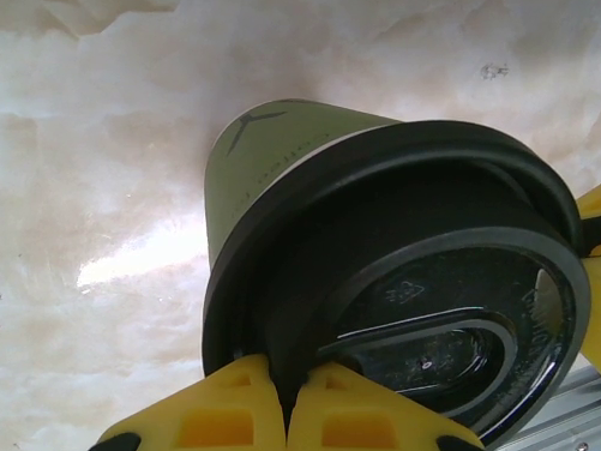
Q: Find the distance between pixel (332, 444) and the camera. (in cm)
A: It's roughly 7.3 centimeters from the lens.
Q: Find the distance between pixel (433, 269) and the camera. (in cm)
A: It's roughly 8.4 centimeters from the lens.
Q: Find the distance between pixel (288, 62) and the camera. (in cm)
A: It's roughly 18.2 centimeters from the lens.
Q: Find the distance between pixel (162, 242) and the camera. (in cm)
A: It's roughly 19.8 centimeters from the lens.
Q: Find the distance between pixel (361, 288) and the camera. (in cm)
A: It's roughly 7.6 centimeters from the lens.
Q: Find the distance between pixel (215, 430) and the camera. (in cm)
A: It's roughly 7.4 centimeters from the lens.
